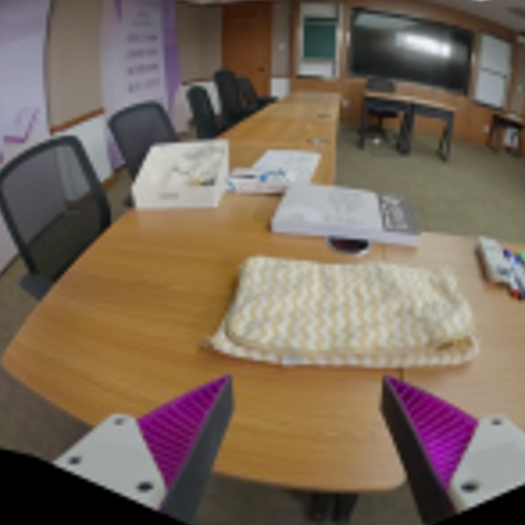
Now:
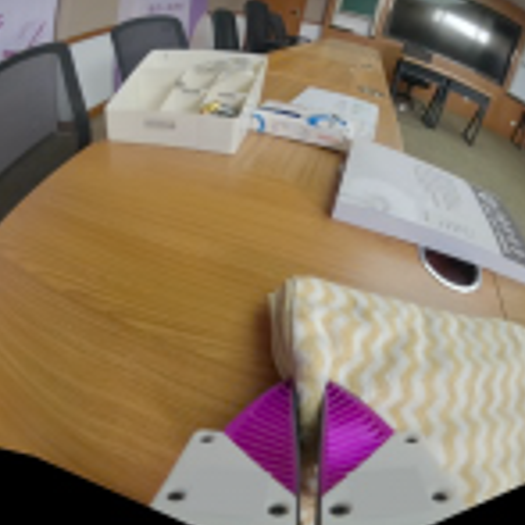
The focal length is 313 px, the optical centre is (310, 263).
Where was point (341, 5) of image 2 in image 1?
[303, 53]
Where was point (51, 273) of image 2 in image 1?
[123, 276]
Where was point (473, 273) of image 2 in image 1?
[365, 245]
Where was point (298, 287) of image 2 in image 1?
[250, 262]
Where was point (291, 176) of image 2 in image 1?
[251, 214]
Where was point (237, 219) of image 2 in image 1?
[220, 240]
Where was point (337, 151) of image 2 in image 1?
[279, 194]
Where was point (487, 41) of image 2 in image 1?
[443, 55]
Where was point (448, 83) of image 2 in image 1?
[412, 108]
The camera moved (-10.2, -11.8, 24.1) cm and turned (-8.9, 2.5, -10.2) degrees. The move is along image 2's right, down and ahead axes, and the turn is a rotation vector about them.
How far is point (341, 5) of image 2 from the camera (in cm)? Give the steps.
Match in image 1: (303, 53)
Lens distortion: too large to triangulate
Estimated depth ≈ 373.9 cm
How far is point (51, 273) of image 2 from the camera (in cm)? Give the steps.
Match in image 1: (123, 276)
Lens distortion: too large to triangulate
Estimated depth ≈ 20.8 cm
